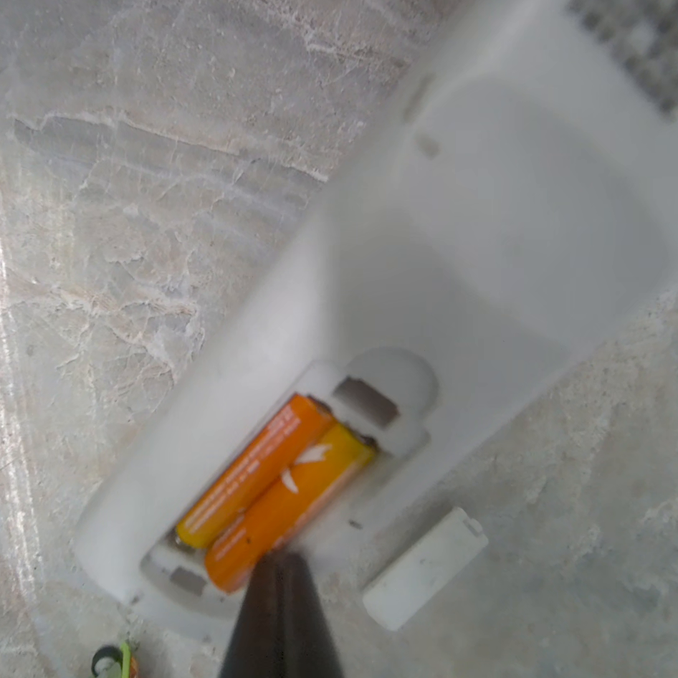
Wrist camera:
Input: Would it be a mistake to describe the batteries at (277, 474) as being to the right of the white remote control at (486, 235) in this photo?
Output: Yes
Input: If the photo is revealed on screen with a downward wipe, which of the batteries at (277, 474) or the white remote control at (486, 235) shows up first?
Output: The white remote control
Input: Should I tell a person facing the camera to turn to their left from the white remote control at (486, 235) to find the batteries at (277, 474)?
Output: No
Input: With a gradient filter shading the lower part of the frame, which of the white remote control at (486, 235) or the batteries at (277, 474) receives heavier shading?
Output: The batteries
